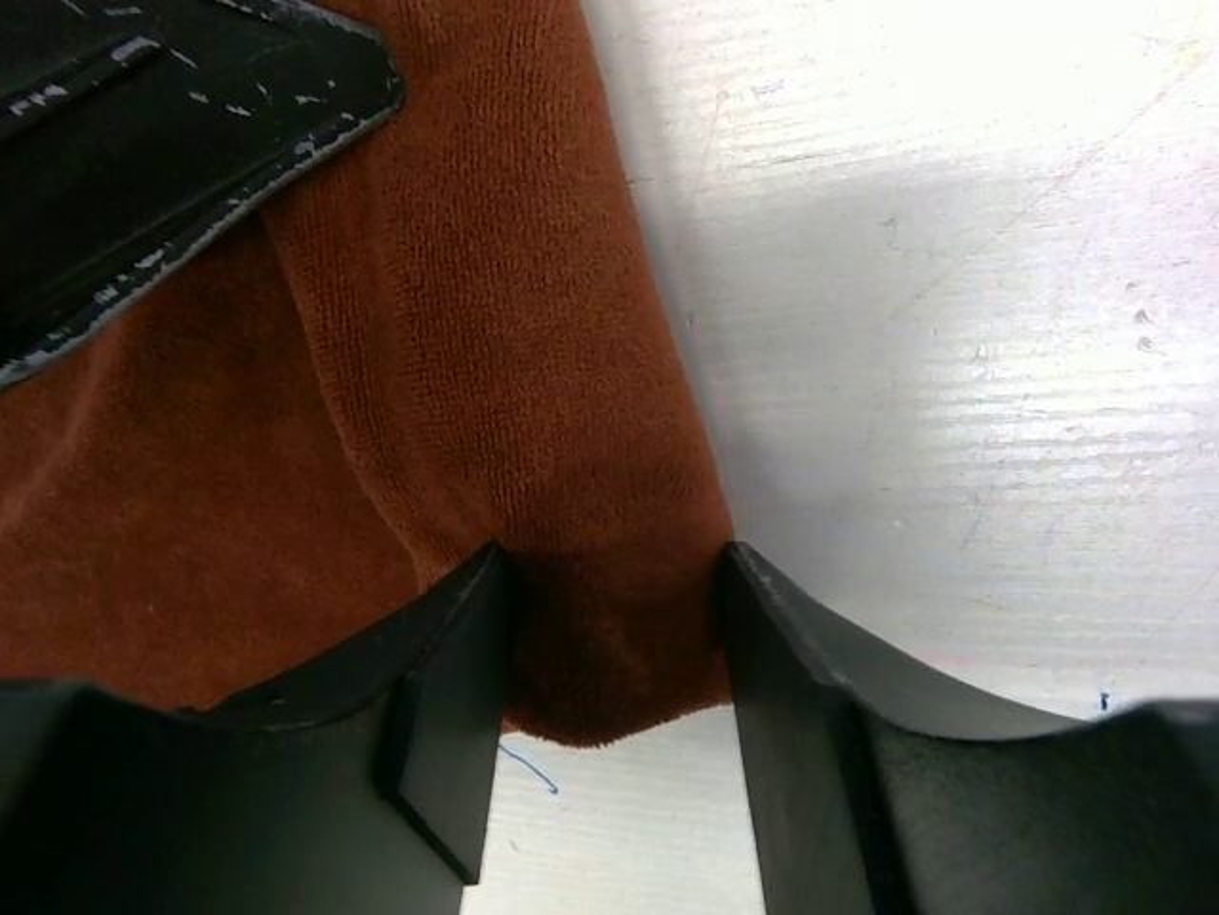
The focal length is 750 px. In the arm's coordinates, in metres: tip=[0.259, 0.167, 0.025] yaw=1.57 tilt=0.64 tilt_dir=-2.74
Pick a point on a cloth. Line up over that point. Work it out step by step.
Cloth: at (416, 366)
Spot straight below the gripper: (617, 559)
Gap right in the image ≈ -0.036 m
Gap up in the image ≈ 0.038 m
Image right, in the arm's axes = (cos(yaw), sin(yaw)) = (cos(1.57), sin(1.57)) = (0.001, 1.000)
Image up, in the arm's axes = (-sin(yaw), cos(yaw)) = (-1.000, 0.001)
Move = gap right × image right + gap up × image up = -0.036 × (0.001, 1.000) + 0.038 × (-1.000, 0.001) = (-0.038, -0.036) m
Goal = tip + move = (0.259, 0.167) + (-0.038, -0.036) = (0.221, 0.131) m
Length of the move = √((-0.038)² + (-0.036)²) = 0.052 m
Lined up to begin with (within 0.02 m)? 0.052 ≥ 0.02, so no
